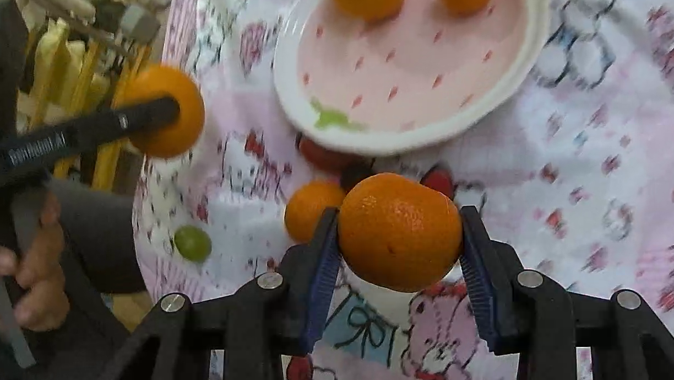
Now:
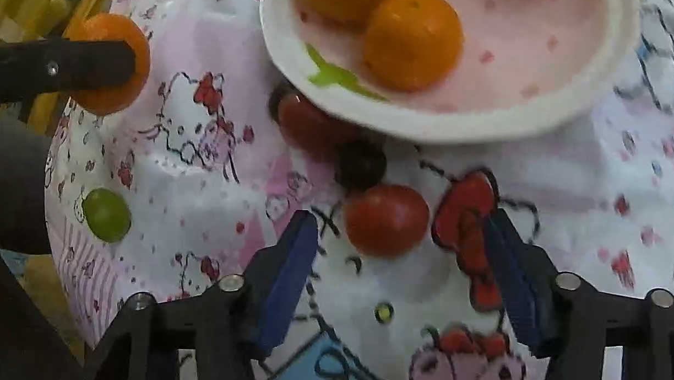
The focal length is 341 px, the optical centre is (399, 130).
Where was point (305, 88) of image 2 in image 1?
[312, 132]
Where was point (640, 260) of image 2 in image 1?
[572, 215]
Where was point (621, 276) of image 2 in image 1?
[555, 229]
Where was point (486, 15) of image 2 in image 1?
[436, 46]
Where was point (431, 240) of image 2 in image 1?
hidden
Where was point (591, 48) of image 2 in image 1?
[513, 55]
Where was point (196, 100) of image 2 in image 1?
[247, 150]
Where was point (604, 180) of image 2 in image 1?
[533, 156]
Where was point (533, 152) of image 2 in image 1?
[474, 145]
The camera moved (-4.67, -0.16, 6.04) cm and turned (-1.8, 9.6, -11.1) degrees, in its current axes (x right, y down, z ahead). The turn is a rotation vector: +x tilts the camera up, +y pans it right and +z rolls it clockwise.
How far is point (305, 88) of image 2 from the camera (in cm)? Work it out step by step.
Match in image 1: (312, 132)
Lens distortion: small
With the camera's turn undone = (312, 132) rotated by (1.8, -9.6, 11.1) degrees = (250, 98)
Parallax in x = 250 - 305 = -55 px
Pixels from centre = 250 - 399 = -149 px
Depth = (focal length * move right - pixels from centre * move ahead) / parallax = (341 * (-4.67) - (-149) * 6.04) / (-55) = (-1592.47 - (-899.96)) / (-55) = -692.51 / (-55) = 12.6 cm
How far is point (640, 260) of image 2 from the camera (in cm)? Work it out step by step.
Match in image 1: (572, 215)
Lens distortion: too large to triangulate
Depth ~ 10.6 cm
